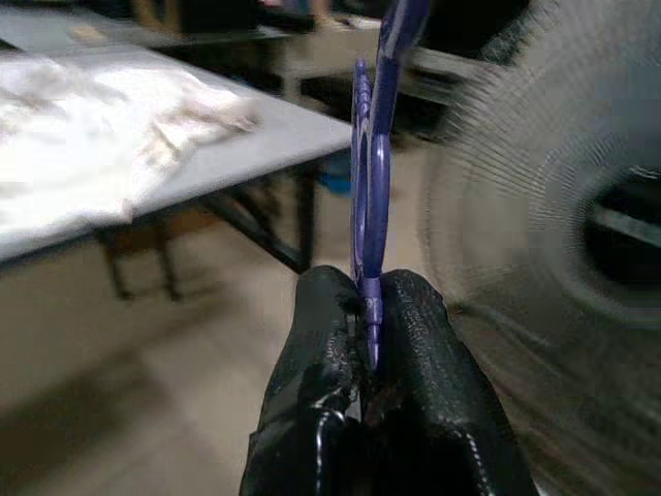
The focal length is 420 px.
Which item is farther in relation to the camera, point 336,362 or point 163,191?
point 163,191

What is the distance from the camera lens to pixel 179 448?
877 millimetres

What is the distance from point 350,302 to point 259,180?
0.382 meters

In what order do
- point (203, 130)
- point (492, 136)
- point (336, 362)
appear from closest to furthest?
point (336, 362)
point (492, 136)
point (203, 130)

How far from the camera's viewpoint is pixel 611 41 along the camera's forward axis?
0.317 m

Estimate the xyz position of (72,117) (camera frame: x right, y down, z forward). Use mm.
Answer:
(-294, -147, 478)

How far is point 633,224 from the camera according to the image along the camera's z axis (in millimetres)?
312

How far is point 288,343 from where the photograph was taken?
7.2 cm

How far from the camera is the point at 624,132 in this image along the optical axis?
314mm

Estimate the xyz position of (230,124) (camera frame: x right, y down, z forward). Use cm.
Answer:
(-12.0, -14.7, 50.9)

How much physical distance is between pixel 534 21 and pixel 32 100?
53.3 cm

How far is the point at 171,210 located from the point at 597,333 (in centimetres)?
39.2

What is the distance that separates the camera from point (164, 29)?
107.8 cm

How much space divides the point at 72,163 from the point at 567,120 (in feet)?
1.488

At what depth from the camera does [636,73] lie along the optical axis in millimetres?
307

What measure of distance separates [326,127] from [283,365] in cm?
53.2

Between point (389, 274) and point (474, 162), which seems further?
point (474, 162)

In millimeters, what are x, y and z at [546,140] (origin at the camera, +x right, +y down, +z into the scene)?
(184, -90, 354)

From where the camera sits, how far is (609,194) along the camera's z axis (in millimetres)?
323

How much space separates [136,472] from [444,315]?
971mm

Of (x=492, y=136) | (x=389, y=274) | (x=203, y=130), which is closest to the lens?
(x=389, y=274)

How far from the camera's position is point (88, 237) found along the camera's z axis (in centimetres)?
34.6

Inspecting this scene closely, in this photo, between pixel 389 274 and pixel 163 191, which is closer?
pixel 389 274
